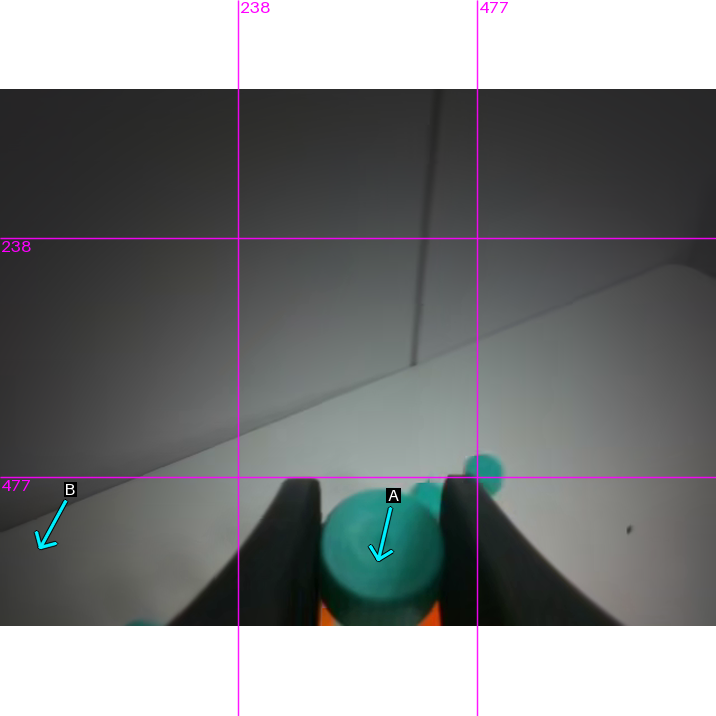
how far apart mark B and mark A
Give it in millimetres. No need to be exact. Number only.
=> 445
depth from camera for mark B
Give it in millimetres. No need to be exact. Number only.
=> 477
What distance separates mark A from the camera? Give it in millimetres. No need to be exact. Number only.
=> 106
